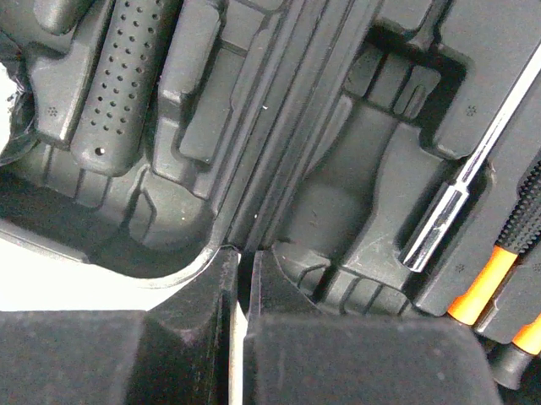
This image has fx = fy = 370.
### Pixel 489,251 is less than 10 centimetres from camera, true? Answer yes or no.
no

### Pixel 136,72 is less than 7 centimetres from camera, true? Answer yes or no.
no

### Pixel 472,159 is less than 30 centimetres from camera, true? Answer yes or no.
yes

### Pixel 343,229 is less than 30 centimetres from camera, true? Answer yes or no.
yes

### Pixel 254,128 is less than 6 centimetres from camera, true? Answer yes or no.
no

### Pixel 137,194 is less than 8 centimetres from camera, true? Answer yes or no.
no

